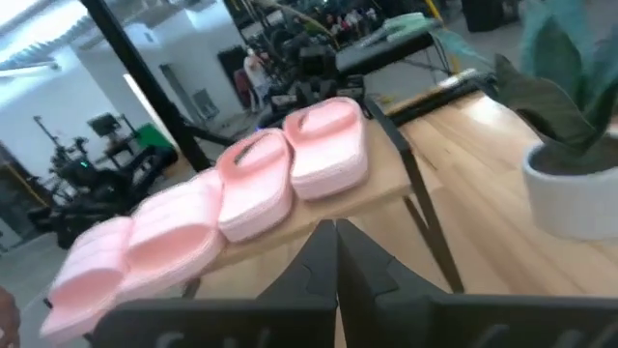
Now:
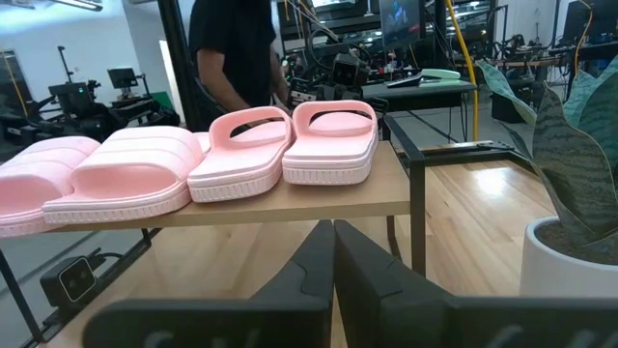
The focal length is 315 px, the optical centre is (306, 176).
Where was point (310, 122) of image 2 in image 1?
[300, 127]
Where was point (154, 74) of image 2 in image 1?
[131, 110]
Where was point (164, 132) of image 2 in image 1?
[185, 190]
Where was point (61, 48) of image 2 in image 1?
[37, 118]
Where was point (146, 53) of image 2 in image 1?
[116, 93]
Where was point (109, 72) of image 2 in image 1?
[90, 124]
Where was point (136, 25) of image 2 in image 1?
[97, 70]
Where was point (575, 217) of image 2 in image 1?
[557, 142]
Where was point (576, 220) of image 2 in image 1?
[559, 144]
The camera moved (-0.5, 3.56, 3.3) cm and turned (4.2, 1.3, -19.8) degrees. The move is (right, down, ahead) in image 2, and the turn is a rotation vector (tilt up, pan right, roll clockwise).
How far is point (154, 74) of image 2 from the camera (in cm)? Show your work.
Same point in image 1: (131, 110)
Lens distortion: small
With the camera's turn undone = (131, 110) rotated by (-4.2, -1.3, 19.8) degrees = (154, 77)
Disparity in y = 77 - 74 = 3 px, too small to triangulate
Estimated depth ≈ 434.9 cm
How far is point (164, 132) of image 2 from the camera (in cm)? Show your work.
Same point in image 1: (185, 190)
Lens distortion: small
With the camera's turn undone = (185, 190) rotated by (-4.2, -1.3, 19.8) degrees = (175, 169)
Disparity in y = 169 - 132 = 37 px
Pixels from centre = 169 - 176 = -7 px
Depth = (focal length · move down - pixels from centre · move ahead) / disparity = (315 · 3.56 - (-7) · 3.3) / 37 = (1121.4 - (-23.1)) / 37 = 1144.5 / 37 = 30.9 cm
